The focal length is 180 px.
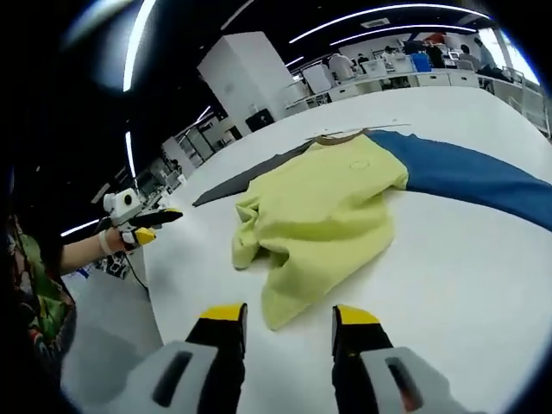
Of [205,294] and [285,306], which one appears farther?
[205,294]

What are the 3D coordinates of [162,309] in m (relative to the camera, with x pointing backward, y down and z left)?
(-0.238, 0.156, 0.219)

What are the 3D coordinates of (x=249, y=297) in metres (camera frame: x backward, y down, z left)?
(-0.177, 0.081, 0.039)

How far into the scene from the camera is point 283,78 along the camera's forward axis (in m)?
2.49

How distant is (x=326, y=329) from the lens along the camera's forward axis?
11.8 cm

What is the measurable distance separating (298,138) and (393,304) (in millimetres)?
541

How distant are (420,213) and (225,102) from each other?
140.32 inches

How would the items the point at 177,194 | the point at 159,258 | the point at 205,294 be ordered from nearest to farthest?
the point at 205,294
the point at 159,258
the point at 177,194

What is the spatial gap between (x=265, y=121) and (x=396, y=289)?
2.87 metres

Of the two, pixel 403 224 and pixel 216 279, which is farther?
pixel 216 279

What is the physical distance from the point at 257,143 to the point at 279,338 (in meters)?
0.87

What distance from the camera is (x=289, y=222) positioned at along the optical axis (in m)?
0.17

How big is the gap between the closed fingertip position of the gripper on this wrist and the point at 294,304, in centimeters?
1.5

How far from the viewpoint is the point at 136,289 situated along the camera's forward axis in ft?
1.07

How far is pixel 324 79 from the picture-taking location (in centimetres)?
178.9

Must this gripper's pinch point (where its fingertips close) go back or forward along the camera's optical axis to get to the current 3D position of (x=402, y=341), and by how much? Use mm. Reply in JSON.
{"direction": "back", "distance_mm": 46}

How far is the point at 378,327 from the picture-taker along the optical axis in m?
0.07

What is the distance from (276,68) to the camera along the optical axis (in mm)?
2362

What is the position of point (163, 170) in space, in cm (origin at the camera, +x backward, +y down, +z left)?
(-473.7, -163.0, 398.1)

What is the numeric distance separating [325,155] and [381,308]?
288 millimetres

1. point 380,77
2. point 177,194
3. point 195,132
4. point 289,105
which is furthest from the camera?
point 195,132

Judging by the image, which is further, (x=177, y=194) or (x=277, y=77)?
(x=277, y=77)

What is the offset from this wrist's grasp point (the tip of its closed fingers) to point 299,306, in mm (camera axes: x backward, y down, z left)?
(-5, 13, 1)

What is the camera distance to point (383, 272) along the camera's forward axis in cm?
12.8

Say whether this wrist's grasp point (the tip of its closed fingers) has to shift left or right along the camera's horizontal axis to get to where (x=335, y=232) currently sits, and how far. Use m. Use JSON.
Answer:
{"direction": "right", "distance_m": 0.032}

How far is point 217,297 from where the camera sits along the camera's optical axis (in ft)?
0.66

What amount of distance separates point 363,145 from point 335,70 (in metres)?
4.37
